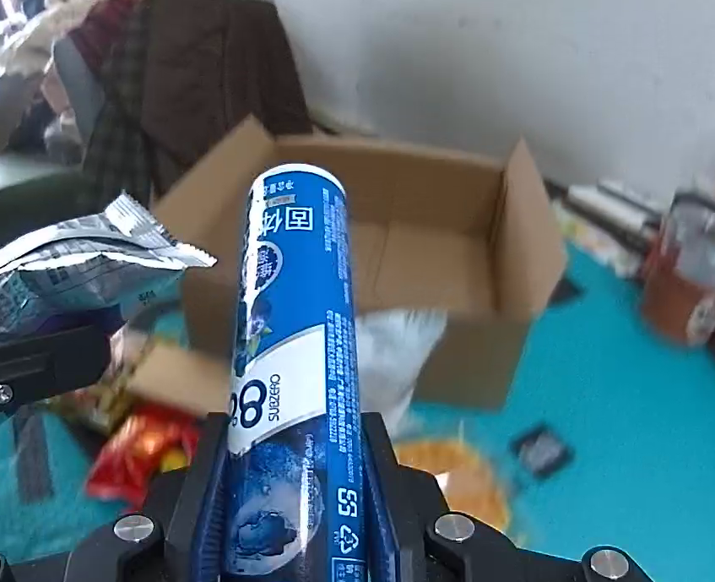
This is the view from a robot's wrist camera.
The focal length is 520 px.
depth of the spot at pixel (681, 90)
48.6 centimetres

What depth does the camera see the spot at pixel (545, 272) at?
30.8 centimetres

From the camera's point of view, is the spot at pixel (480, 45) or the spot at pixel (245, 185) farther away?
The spot at pixel (480, 45)

The spot at pixel (593, 366) and the spot at pixel (401, 347): which is further from the camera?
The spot at pixel (593, 366)

Length of the straight line joining the spot at pixel (545, 272) and the spot at pixel (681, 90)?
38.6 centimetres

Given 60 centimetres, is the spot at pixel (150, 203) nearer the camera than that? True or false?
False

